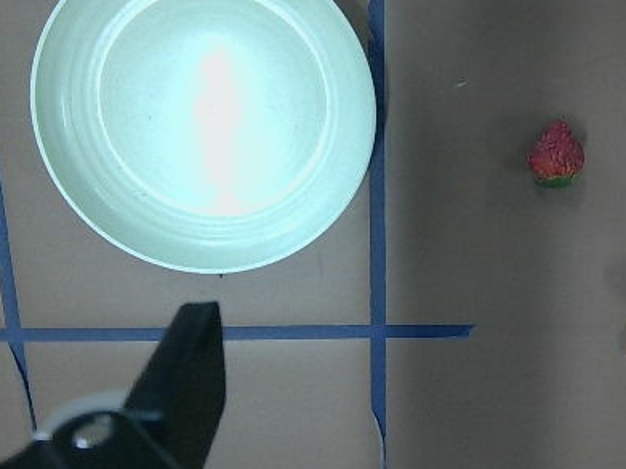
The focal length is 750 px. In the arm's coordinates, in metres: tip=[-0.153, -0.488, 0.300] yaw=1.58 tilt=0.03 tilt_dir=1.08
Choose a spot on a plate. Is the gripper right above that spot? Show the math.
Plate: pixel (204, 98)
Where the gripper would land: (409, 92)
Offset right in the picture ≈ -0.123 m
Offset up in the picture ≈ -0.001 m
Picture right, in the arm's axes = (cos(yaw), sin(yaw)) = (cos(1.58), sin(1.58)) = (-0.009, 1.000)
Picture up, in the arm's axes = (-sin(yaw), cos(yaw)) = (-1.000, -0.009)
Move = offset right * picture right + offset up * picture up = -0.123 * (-0.009, 1.000) + (-0.001) * (-1.000, -0.009) = (0.002, -0.123) m
New position = tip + move = (-0.153, -0.488) + (0.002, -0.123) = (-0.151, -0.611) m
Length of the move = sqrt(0.002^2 + (-0.123)^2) = 0.123 m
Lined up (within 0.02 m)? 0.123 >= 0.02, so no
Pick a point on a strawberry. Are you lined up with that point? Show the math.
Strawberry: pixel (556, 159)
Where the gripper would land: (409, 92)
Offset right in the picture ≈ 0.084 m
Offset up in the picture ≈ -0.038 m
Picture right, in the arm's axes = (cos(yaw), sin(yaw)) = (cos(1.58), sin(1.58)) = (-0.009, 1.000)
Picture up, in the arm's axes = (-sin(yaw), cos(yaw)) = (-1.000, -0.009)
Move = offset right * picture right + offset up * picture up = 0.084 * (-0.009, 1.000) + (-0.038) * (-1.000, -0.009) = (0.037, 0.084) m
New position = tip + move = (-0.153, -0.488) + (0.037, 0.084) = (-0.116, -0.404) m
Length of the move = sqrt(0.037^2 + 0.084^2) = 0.092 m
Lined up (within 0.02 m)? 0.092 >= 0.02, so no
